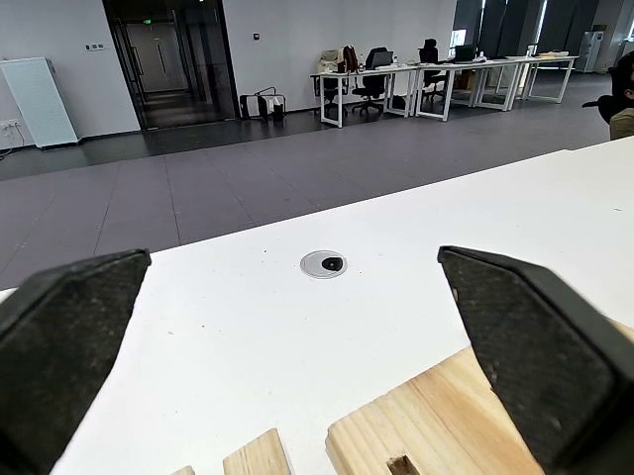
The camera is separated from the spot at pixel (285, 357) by 26.9 cm.
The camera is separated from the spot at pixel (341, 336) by 28.8 cm.
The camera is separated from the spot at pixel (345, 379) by 24.7 cm.
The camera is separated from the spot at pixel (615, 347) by 4.6 cm.
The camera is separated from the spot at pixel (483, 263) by 7.4 cm.
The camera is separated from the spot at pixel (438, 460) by 17.0 cm.
